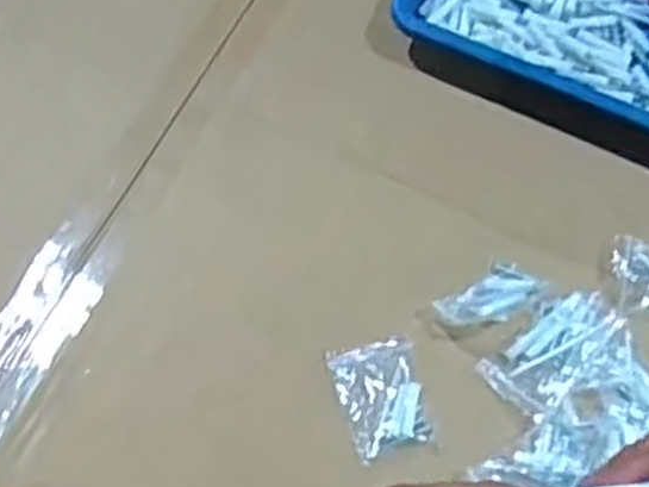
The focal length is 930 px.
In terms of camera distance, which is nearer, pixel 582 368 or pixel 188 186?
pixel 582 368

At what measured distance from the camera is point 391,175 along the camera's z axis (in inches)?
22.74

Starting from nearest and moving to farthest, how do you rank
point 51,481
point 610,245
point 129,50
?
point 51,481, point 610,245, point 129,50

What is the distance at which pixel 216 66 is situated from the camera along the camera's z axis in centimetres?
59.8

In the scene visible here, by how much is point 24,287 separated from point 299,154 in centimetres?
18.4

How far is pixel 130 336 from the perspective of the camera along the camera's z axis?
521mm

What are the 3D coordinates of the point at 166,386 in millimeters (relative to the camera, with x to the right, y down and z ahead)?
(-88, 79, 511)

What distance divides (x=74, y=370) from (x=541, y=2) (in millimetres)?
363

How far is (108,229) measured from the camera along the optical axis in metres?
0.552

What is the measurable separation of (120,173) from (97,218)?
0.033 metres

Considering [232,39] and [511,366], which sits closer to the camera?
[511,366]

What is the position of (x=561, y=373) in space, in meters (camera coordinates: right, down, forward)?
(0.126, 0.069, 0.501)

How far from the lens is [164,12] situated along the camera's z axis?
60.9 centimetres

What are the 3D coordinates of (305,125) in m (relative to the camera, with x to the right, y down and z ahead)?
(-0.012, -0.075, 0.588)

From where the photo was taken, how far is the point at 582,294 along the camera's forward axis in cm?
52.4

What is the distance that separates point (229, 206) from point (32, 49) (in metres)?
0.171

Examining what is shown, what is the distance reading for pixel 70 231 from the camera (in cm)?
54.9

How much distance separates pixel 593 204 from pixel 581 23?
116 mm

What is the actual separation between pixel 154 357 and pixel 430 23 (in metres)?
0.265

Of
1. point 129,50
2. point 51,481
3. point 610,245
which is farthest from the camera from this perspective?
point 129,50

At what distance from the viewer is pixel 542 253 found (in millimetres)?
548

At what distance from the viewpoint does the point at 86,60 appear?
0.593 meters

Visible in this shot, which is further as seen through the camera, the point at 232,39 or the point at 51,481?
the point at 232,39
